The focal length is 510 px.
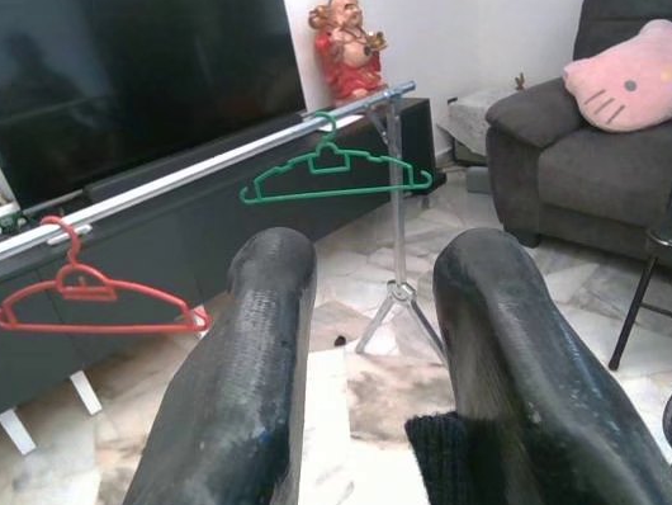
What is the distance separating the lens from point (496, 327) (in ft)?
0.23

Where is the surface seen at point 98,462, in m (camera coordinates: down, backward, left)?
(0.489, -1.185, 0.553)

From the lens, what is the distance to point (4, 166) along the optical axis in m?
1.18

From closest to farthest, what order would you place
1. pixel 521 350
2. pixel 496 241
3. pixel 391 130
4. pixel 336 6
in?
pixel 521 350 < pixel 496 241 < pixel 391 130 < pixel 336 6

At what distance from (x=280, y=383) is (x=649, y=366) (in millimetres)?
1382

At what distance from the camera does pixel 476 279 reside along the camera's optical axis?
0.267ft

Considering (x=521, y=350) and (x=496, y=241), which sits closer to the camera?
(x=521, y=350)

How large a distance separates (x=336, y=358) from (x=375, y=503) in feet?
1.37

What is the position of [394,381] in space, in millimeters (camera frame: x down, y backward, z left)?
(318, -1259, -146)

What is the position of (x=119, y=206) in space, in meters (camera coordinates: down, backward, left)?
(-0.067, -0.738, 0.315)

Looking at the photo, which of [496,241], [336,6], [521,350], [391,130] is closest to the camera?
[521,350]

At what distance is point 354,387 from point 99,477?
61.6cm

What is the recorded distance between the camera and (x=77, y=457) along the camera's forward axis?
1205mm

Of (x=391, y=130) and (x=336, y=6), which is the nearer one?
(x=391, y=130)

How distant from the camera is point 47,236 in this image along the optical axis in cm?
68.7

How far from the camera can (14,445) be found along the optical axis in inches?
49.76

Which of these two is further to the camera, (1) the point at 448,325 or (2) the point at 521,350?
(1) the point at 448,325

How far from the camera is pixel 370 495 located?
102.8cm

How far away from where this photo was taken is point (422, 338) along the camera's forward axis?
1.37 meters

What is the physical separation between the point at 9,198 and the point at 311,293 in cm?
142.6

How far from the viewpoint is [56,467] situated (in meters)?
1.19

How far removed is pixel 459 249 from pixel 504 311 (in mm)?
19

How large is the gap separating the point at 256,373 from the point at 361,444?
44.95 inches
